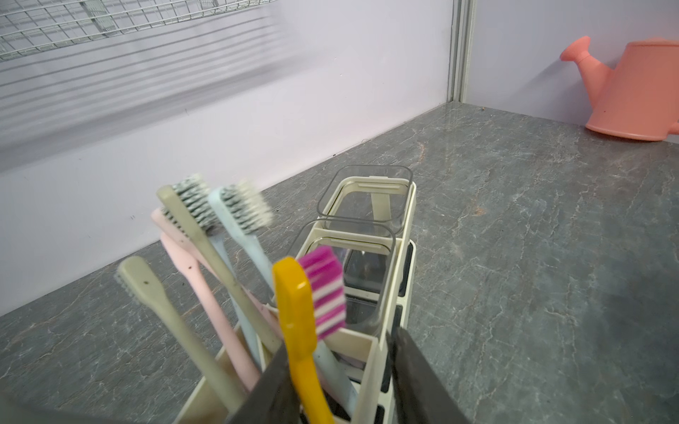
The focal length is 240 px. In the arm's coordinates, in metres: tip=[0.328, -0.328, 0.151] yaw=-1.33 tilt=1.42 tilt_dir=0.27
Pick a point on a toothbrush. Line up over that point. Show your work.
Toothbrush: at (135, 276)
Going straight down, the gripper lands: below the image
Gap right in the image ≈ -0.091 m
Gap up in the image ≈ 0.024 m
Image right, in the arm's axes = (cos(yaw), sin(yaw)) = (cos(-1.33), sin(-1.33)) = (0.238, -0.971)
Image up, in the arm's axes = (-sin(yaw), cos(yaw)) = (0.971, 0.238)
Move = gap right × image right + gap up × image up = -0.091 × (0.238, -0.971) + 0.024 × (0.971, 0.238) = (0.002, 0.094) m
New position = tip + move = (0.328, -0.328) + (0.002, 0.094) = (0.330, -0.234) m
Length of the move = √(0.002² + 0.094²) = 0.094 m
Already lined up (within 0.02 m)? 0.094 ≥ 0.02, so no
